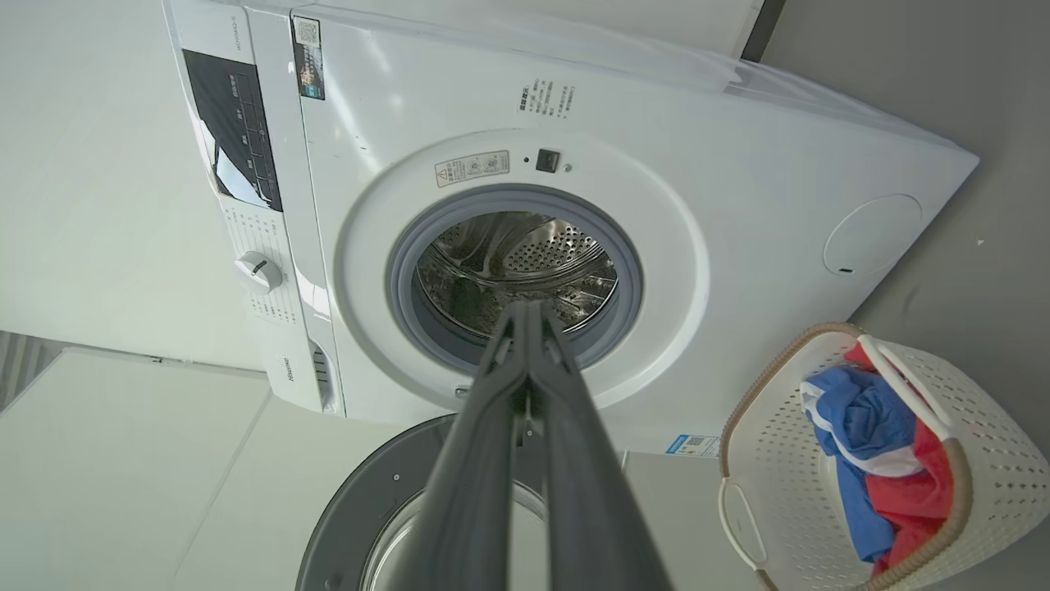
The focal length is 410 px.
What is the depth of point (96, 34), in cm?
85.8
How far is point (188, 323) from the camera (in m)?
1.476
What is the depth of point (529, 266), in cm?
94.2
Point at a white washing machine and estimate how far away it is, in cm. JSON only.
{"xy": [486, 158], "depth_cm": 42.3}
